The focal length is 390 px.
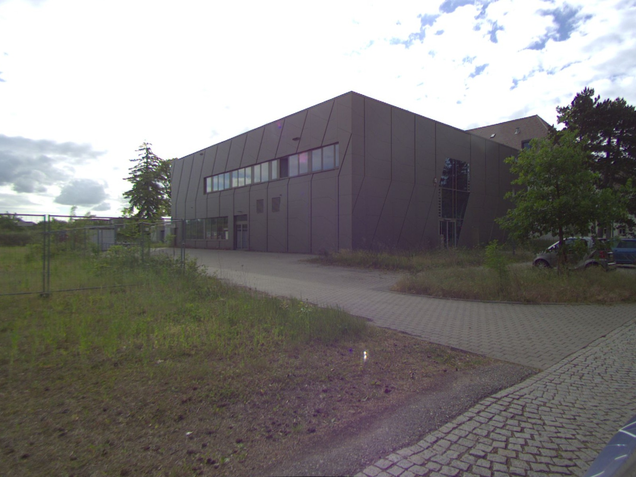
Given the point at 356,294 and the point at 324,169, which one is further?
the point at 324,169

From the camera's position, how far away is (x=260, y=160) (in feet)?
106

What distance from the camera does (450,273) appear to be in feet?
35.5

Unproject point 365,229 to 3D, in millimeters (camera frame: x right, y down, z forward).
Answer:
(3007, -528, 25062)

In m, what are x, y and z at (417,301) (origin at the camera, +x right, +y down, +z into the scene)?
(2.24, 1.36, 8.96)

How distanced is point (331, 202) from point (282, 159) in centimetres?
720

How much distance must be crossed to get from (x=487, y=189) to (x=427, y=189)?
9.35m

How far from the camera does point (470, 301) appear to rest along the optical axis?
890 centimetres

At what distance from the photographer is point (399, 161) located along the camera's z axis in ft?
89.7

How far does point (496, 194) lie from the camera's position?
3724 centimetres

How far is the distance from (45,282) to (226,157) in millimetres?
26288

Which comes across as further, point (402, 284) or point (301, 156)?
point (301, 156)

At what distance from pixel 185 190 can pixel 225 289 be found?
122ft

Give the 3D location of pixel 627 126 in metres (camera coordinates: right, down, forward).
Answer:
(33.50, -11.69, 42.94)

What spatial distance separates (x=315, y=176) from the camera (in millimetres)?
26863

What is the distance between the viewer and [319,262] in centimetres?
1926

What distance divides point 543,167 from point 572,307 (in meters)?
6.16

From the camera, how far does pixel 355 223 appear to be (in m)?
24.5

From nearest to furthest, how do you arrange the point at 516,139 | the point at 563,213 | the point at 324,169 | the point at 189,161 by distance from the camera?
the point at 563,213 → the point at 324,169 → the point at 189,161 → the point at 516,139

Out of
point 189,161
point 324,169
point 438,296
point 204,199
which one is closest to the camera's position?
point 438,296

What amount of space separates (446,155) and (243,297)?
2690 centimetres

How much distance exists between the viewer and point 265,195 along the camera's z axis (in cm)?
3146

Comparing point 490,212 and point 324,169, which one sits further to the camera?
point 490,212
